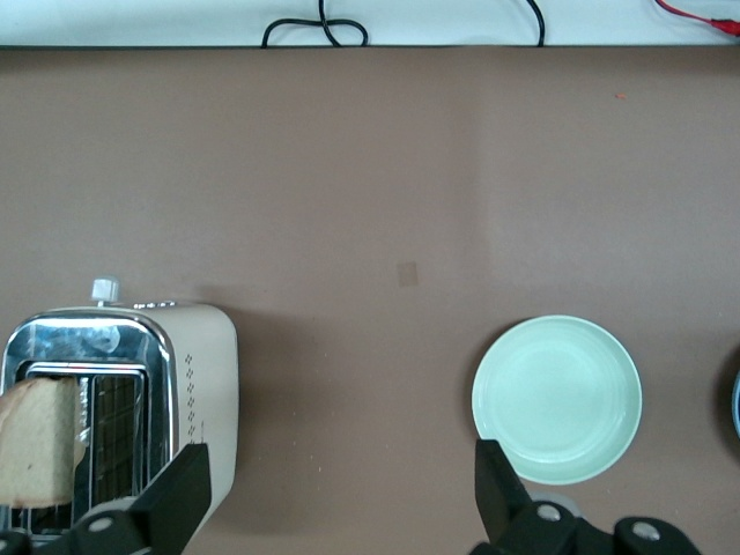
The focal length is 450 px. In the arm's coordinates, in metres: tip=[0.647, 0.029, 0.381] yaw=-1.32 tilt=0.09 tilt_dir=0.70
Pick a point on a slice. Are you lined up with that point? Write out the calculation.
Slice: at (39, 411)
Spot straight below the gripper: (379, 332)
Error right in the picture ≈ -0.272 m
Error up in the picture ≈ -0.039 m
Picture right, in the arm's axes = (cos(yaw), sin(yaw)) = (cos(-1.32), sin(-1.32)) = (0.248, -0.969)
Picture up, in the arm's axes = (-sin(yaw), cos(yaw)) = (0.969, 0.248)
Move = error right × picture right + error up × picture up = -0.272 × (0.248, -0.969) + (-0.039) × (0.969, 0.248) = (-0.105, 0.254) m
Target = tip + move = (0.647, 0.029) + (-0.105, 0.254) = (0.542, 0.283) m
Distance to move = √((-0.105)² + 0.254²) = 0.275 m
Lined up (within 0.02 m)? 0.275 ≥ 0.02, so no
